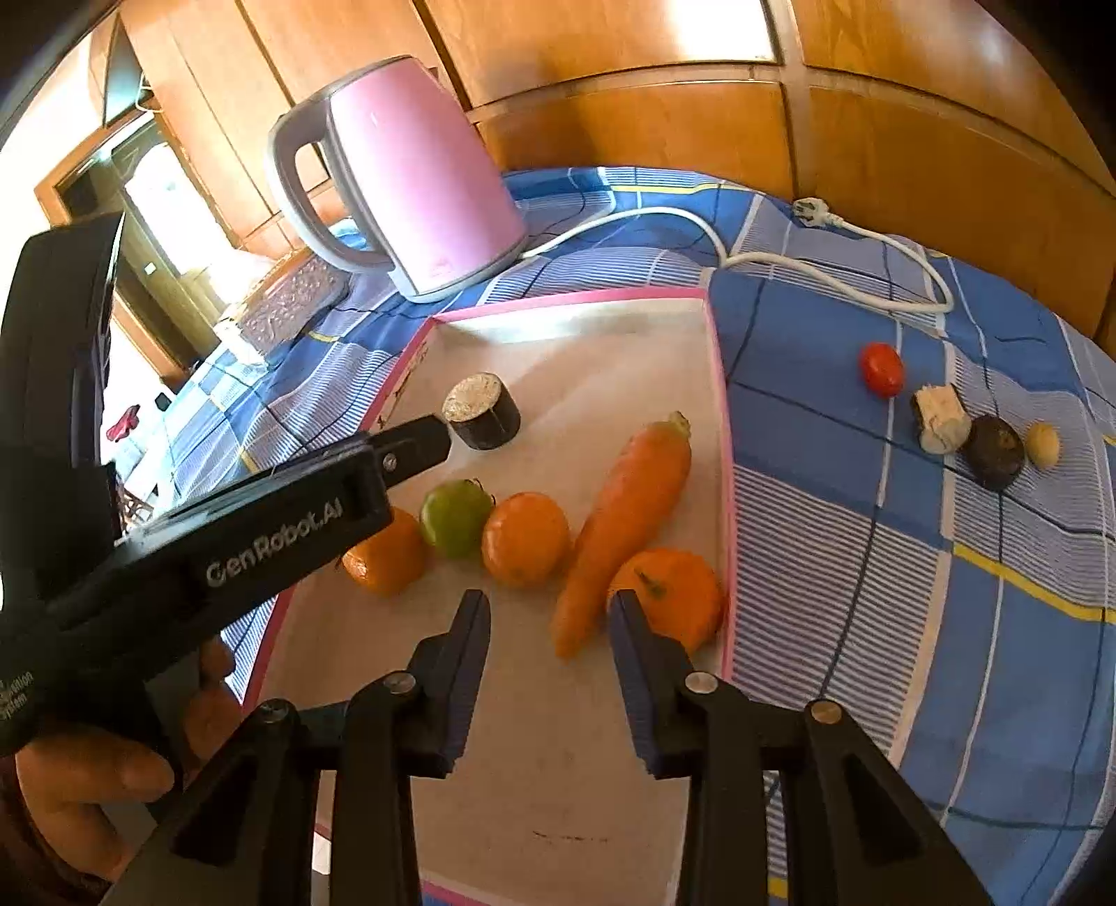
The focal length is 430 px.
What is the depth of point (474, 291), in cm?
33.5
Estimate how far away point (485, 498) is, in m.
0.177
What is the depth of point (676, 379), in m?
0.215
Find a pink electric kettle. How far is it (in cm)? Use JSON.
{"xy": [416, 180], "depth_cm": 27.2}
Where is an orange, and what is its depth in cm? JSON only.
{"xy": [524, 542], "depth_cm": 15.4}
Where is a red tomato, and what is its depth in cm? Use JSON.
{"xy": [881, 366], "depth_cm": 16.8}
